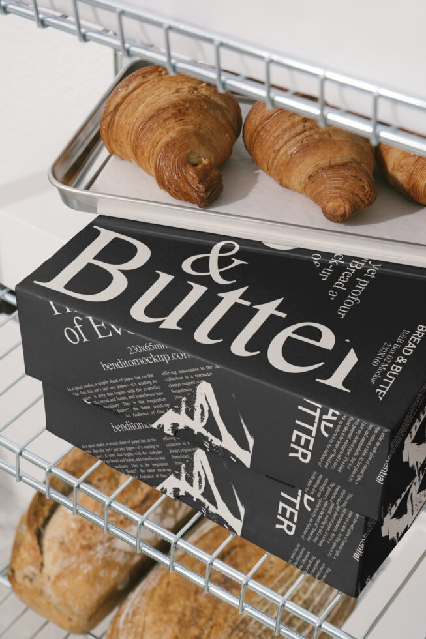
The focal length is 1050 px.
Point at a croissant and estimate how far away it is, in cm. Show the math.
Location: (172, 131)
Opposite edges: (116, 88), (222, 182)
Size in pixels = sqrt((222 - 116)^2 + (182 - 88)^2) = 142 px
True size ≈ 9.2 cm
Depth = focal length * true size / size in pixels = 1050 * 9.2 / 142 = 68.0 cm
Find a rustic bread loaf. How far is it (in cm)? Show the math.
Location: (82, 549)
Opposite edges: (34, 609), (137, 480)
Size in pixels = sqrt((137 - 34)^2 + (609 - 480)^2) = 165 px
True size ≈ 14.9 cm
Depth = focal length * true size / size in pixels = 1050 * 14.9 / 165 = 94.8 cm
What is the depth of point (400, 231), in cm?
65.5
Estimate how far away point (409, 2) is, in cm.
46.4
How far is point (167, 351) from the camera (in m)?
0.596
